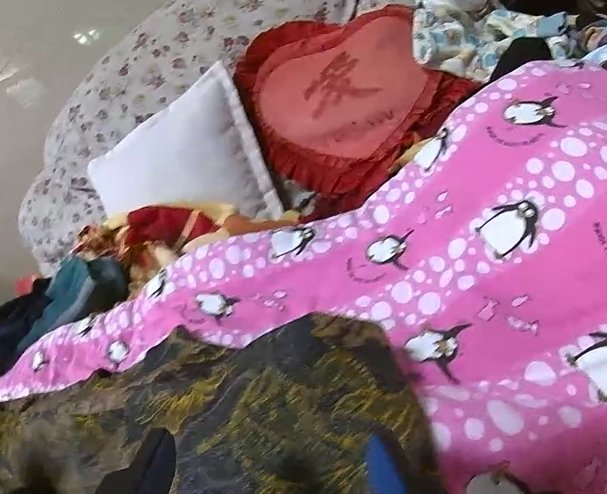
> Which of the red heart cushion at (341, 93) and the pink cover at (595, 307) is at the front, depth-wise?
The pink cover.
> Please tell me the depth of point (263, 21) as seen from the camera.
69.2 cm.
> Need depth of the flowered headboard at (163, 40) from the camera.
72.6 cm.
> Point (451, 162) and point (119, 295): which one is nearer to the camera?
Point (451, 162).
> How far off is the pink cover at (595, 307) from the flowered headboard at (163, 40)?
86.1 cm.
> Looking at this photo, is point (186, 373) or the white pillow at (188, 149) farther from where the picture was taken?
The white pillow at (188, 149).
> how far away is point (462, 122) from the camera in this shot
34.4 cm.
